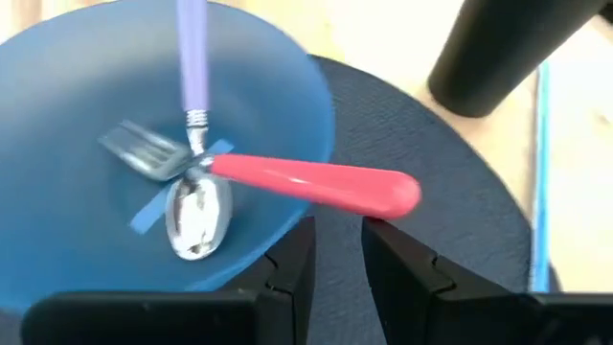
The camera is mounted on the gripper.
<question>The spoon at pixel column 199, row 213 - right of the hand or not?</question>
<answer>no</answer>
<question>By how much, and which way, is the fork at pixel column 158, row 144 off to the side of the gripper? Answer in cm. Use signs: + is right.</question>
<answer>-10.1</answer>
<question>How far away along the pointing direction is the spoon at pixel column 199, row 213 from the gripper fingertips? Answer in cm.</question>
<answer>4.7</answer>
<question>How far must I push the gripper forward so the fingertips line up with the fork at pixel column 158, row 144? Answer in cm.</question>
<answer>8.6</answer>
